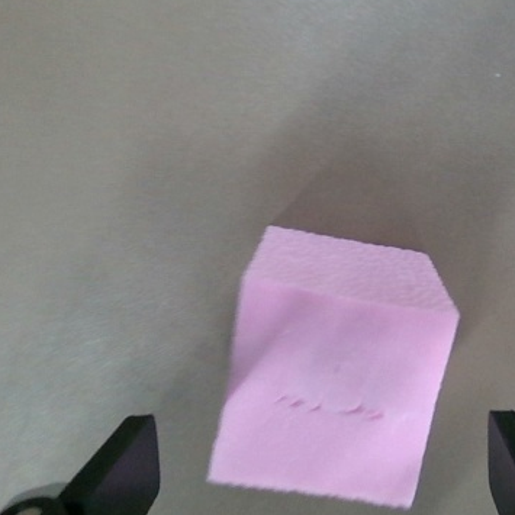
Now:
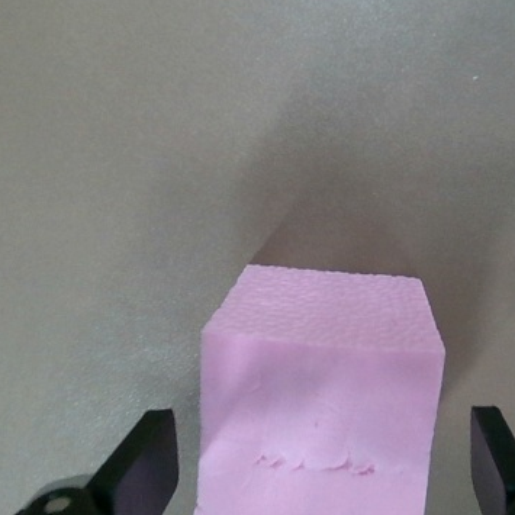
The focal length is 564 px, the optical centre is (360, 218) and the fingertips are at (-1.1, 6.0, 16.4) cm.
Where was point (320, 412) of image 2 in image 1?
[340, 360]
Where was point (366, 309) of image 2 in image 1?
[384, 274]
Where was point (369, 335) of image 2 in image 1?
[390, 296]
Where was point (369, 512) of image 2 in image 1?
[374, 453]
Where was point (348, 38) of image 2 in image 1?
[386, 24]
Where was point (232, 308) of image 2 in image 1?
[265, 261]
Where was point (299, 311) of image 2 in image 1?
[325, 269]
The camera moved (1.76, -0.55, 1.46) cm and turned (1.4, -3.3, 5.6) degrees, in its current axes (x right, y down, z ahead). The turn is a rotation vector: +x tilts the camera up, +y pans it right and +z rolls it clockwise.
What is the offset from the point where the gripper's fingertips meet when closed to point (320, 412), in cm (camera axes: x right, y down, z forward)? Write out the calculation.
Same point in image 1: (340, 360)
Lens distortion: small
Without the rotation = (340, 360) rotated by (-1.4, 3.3, -5.6) degrees = (387, 374)
Disparity in x = 387 - 320 = 67 px
Pixels from centre = 387 - 360 = 27 px
Depth = (focal length × move right - pixels from centre × move ahead) / disparity = (564 × 1.76 - 27 × 1.46) / 67 = (992.64 - 39.42) / 67 = 953.22 / 67 = 14.2 cm
Right of the camera = (x - centre x) × depth / focal length = (320 - 360) × 14.2 / 564 = -1.0 cm
Down from the camera = (y - centre y) × depth / focal length = (412 - 218) × 14.2 / 564 = 4.9 cm
From the fingertips = (right, down, depth) - fingertips = (-1.0, 4.9, 14.2) - (-1.1, 6.0, 16.4) = (0.1, -1.1, -2.2) cm
Between the fingers? maybe
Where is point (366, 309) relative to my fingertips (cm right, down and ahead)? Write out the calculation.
Same point in image 1: (384, 274)
Lens distortion: small
Without the rotation = (384, 274) rotated by (-1.4, 3.3, -5.6) degrees = (423, 284)
Disparity in x = 423 - 366 = 57 px
Pixels from centre = 423 - 360 = 63 px
Depth = (focal length × move right - pixels from centre × move ahead) / disparity = (564 × 1.76 - 63 × 1.46) / 57 = (992.64 - 91.98) / 57 = 900.66 / 57 = 15.8 cm
Right of the camera = (x - centre x) × depth / focal length = (366 - 360) × 15.8 / 564 = 0.2 cm
Down from the camera = (y - centre y) × depth / focal length = (309 - 218) × 15.8 / 564 = 2.5 cm
From the fingertips = (right, down, depth) - fingertips = (0.2, 2.5, 15.8) - (-1.1, 6.0, 16.4) = (1.3, -3.5, -0.6) cm
Between the fingers? no
